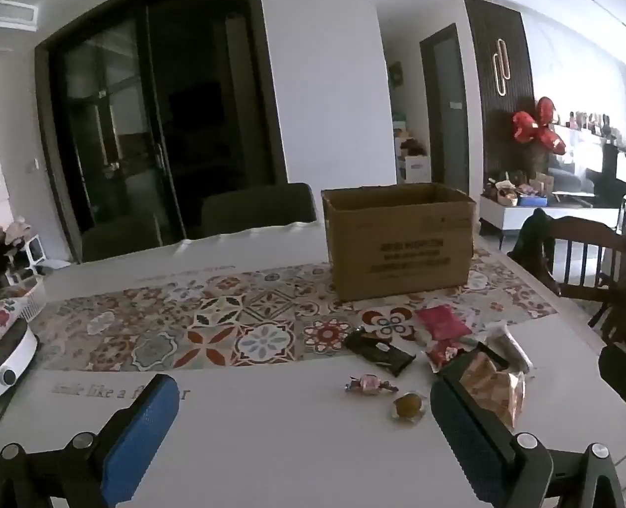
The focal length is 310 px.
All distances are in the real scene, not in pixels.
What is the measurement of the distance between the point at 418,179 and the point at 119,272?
352.1 cm

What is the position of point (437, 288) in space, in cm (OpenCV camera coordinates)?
(20.8, 5.4, 47.8)

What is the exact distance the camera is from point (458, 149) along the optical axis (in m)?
2.877

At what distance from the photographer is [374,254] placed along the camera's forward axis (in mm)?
443

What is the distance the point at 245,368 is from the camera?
361mm

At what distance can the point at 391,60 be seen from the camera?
3.767 metres

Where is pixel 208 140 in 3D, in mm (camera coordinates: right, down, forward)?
(-603, -686, 1640)

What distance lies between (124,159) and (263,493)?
193.8 cm

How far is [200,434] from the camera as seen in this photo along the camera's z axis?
0.877 feet

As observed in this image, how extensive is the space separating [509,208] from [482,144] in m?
0.643

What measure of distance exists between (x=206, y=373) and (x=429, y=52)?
390.4 cm

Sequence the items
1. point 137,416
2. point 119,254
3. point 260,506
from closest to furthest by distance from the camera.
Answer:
point 137,416, point 260,506, point 119,254

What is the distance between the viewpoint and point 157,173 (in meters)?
1.618

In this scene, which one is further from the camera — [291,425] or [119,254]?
[119,254]

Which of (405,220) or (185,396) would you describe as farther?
(405,220)

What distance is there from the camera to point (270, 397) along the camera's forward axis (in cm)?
31.4

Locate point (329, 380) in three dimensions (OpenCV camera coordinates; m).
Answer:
(0.020, 0.145, 0.329)

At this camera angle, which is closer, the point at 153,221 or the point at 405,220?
the point at 405,220

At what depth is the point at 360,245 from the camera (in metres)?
0.437

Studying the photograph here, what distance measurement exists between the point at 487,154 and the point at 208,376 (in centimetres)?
277.6

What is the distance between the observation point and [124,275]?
72.3 centimetres

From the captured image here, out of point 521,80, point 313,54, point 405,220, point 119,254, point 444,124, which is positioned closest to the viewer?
point 405,220

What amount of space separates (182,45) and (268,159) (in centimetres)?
92.9
